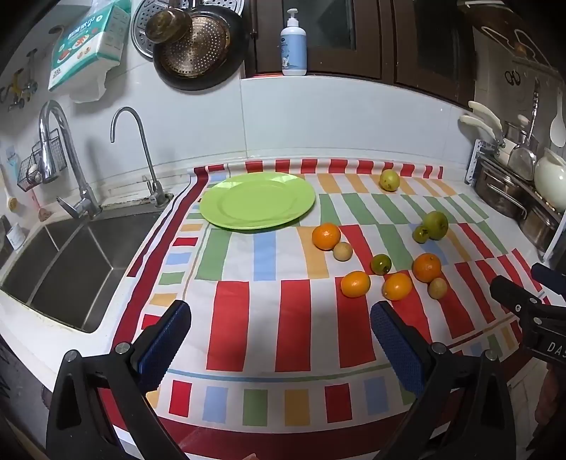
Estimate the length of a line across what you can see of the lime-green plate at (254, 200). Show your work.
Real span ~ 21.9 cm
Edges: (200, 206), (315, 195)
Apparent span = sqrt((315 - 200)**2 + (206 - 195)**2) = 116 px
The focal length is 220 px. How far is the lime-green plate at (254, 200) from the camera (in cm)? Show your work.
Distance = focal length * real span / apparent span = 220 * 21.9 / 116 = 41.5 cm
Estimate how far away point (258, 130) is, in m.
0.48
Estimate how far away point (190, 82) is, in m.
0.36
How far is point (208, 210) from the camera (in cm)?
37.8
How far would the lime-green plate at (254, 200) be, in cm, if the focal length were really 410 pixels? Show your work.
Distance = focal length * real span / apparent span = 410 * 21.9 / 116 = 77.4 cm
